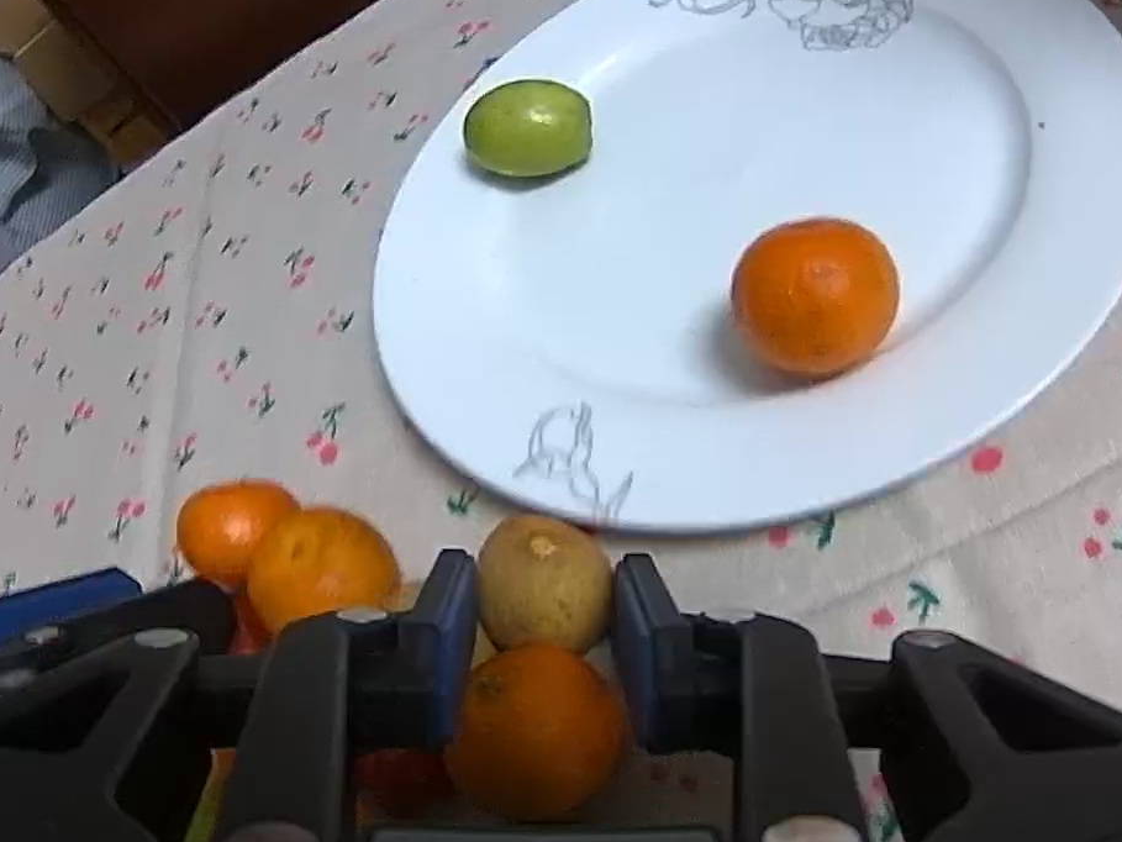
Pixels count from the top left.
Next: the small orange at pixel x=321, y=557 or the white plate at pixel x=918, y=84, which is closer to the camera?
That would be the small orange.
Compared to 0.7 inches, is the green fruit at pixel x=527, y=129 wider? (yes/no)
Yes
Camera distance of the green fruit at pixel x=527, y=129? Answer in inches. No need to be exact.
I'd say 10 inches.
